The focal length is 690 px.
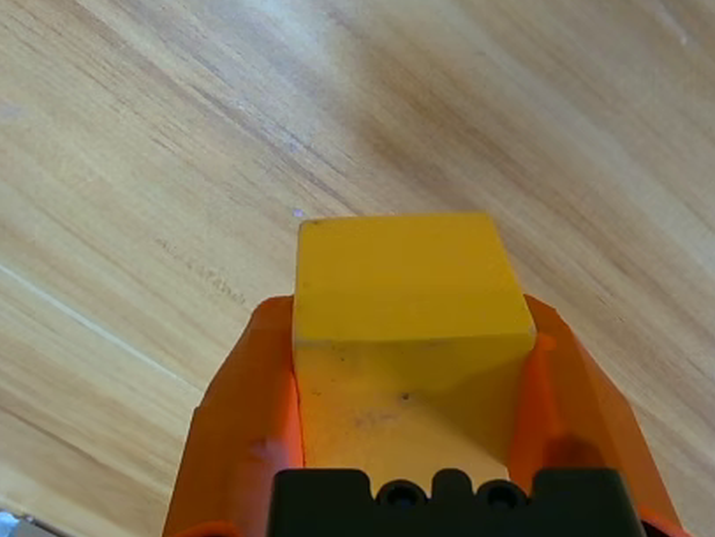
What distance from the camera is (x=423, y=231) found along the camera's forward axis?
14.0 cm

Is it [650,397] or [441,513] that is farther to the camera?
[650,397]

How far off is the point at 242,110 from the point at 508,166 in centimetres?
8.0

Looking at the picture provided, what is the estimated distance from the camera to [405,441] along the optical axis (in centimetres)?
13.2

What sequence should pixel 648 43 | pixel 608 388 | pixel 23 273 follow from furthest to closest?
pixel 23 273, pixel 648 43, pixel 608 388

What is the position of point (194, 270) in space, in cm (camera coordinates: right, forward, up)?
(-5.4, 23.2, -0.1)

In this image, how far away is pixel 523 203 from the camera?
21.2 centimetres

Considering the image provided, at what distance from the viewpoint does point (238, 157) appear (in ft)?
0.691

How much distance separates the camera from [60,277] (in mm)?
237

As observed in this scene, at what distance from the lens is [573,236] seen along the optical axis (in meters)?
0.217

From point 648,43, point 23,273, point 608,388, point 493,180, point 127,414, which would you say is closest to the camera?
point 608,388

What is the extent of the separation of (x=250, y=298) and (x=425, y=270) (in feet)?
0.382

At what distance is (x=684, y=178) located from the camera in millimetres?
205

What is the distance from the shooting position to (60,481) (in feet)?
0.952

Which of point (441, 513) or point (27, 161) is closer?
point (441, 513)

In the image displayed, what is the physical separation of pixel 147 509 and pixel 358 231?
0.694ft

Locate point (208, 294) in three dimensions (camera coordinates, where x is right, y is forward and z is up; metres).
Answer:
(-0.051, 0.237, -0.009)

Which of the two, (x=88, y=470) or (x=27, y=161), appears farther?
(x=88, y=470)

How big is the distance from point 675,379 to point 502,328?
0.156m

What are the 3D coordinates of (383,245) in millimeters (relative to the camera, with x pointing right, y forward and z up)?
(5, 137, 4)

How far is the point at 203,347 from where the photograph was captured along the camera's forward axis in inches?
9.79

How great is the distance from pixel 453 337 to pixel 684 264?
136 mm

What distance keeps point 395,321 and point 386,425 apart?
0.072ft
